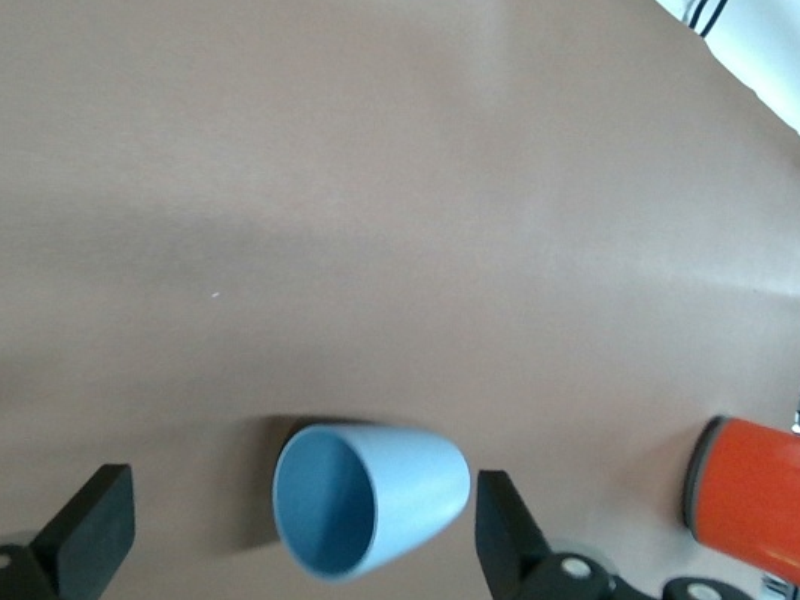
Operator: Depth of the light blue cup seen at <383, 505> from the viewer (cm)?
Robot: About 28.5 cm from the camera.
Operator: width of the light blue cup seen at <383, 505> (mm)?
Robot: Maybe 72 mm.
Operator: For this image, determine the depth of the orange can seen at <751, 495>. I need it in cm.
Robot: Roughly 68.4 cm from the viewpoint.
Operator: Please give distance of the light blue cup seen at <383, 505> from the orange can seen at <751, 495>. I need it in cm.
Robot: It comes to 62.8 cm.
